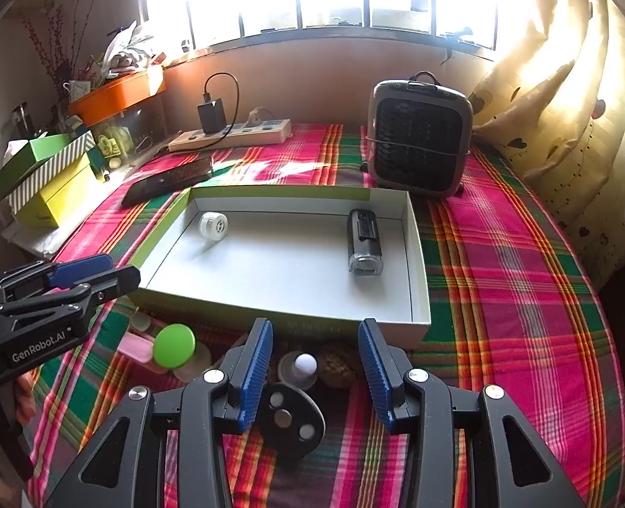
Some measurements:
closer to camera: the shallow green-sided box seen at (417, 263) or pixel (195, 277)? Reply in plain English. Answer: That's the shallow green-sided box seen at (417, 263).
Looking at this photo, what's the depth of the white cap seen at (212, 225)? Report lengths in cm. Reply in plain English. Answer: It's roughly 23.9 cm from the lens.
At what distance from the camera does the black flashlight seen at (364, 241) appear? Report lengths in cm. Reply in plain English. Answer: Roughly 21.2 cm.
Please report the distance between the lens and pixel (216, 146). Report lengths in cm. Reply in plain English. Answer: Somewhere near 45.2 cm.
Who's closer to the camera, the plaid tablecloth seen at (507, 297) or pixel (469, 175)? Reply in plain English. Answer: The plaid tablecloth seen at (507, 297) is nearer the lens.
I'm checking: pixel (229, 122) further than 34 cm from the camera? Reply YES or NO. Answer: YES
